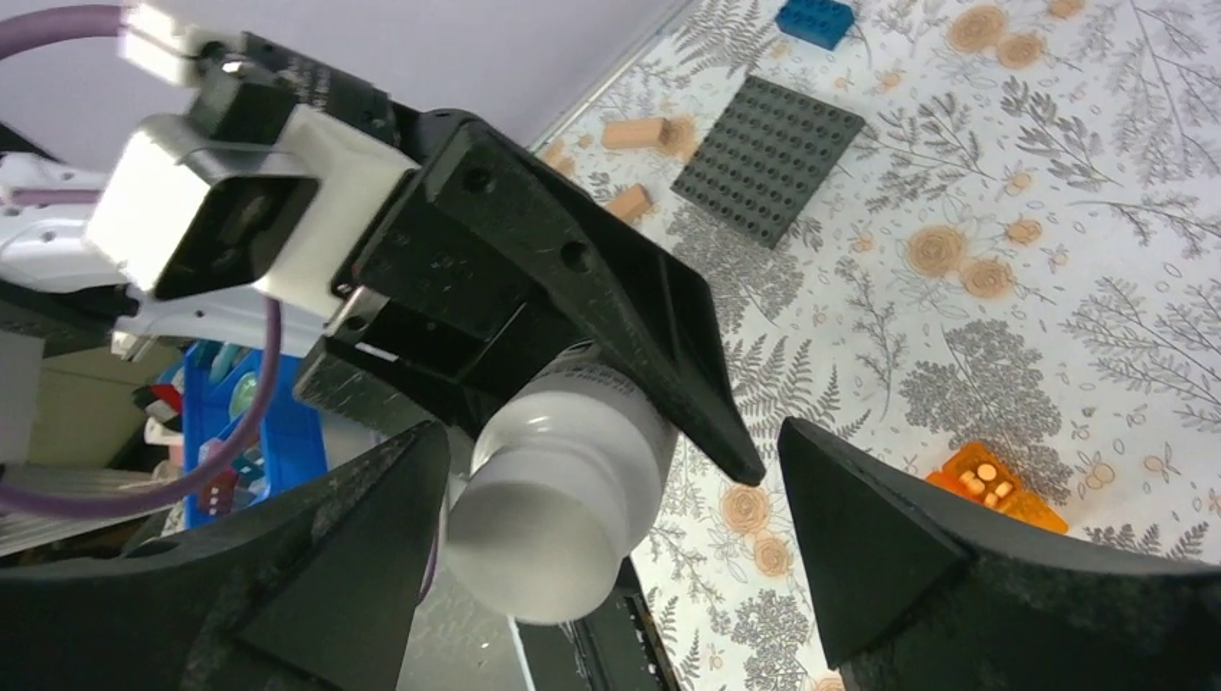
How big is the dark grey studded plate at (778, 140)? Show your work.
Physical size ≈ 12.7 cm
Edge pixels: (721, 219), (808, 97)
Apparent size = √((808 - 721)² + (219 - 97)²) = 150 px
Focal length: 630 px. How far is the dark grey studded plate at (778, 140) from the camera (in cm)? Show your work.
Distance = focal length × physical size / apparent size = 630 × 12.7 / 150 = 53.3 cm
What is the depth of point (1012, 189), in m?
0.433
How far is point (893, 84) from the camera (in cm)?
50.3
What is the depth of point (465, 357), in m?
0.220
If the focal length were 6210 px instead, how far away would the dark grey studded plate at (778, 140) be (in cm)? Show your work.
Distance = focal length × physical size / apparent size = 6210 × 12.7 / 150 = 525.8 cm
